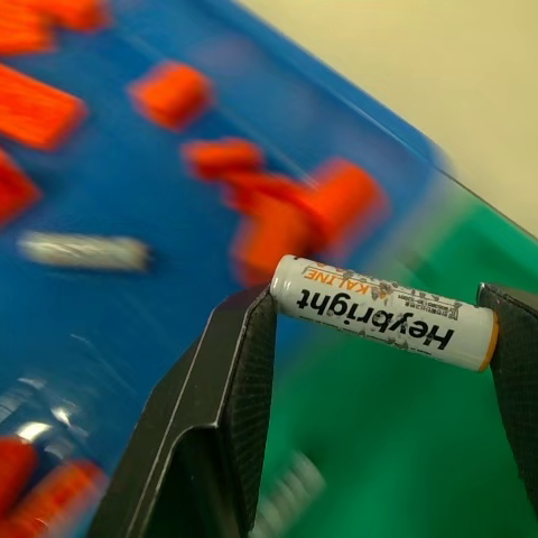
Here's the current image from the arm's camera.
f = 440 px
Does moving the smaller orange brick located at (175,92) a short way to the right in the image take it farther from the small silver-grey cylindrical battery located at (50,249)?
Yes.
Which way would you flick the smaller orange brick located at (175,92), left or right from the camera's view, to widen its gap to the small silver-grey cylindrical battery located at (50,249)?
Right.
